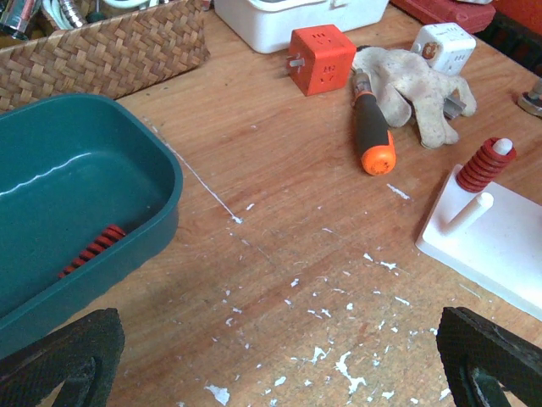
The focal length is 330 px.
What width must the gripper clear to close on the large spring @ (494,156)? A rough figure will do.
3 cm
The white glove @ (401,75) is how far from the camera? A rough figure will do.
41 cm
Guess how far the teal tray @ (83,167) is from the lens. A rough figure will do.
32 cm
Determine the length of the large spring @ (494,156). A rough figure will do.
6 cm
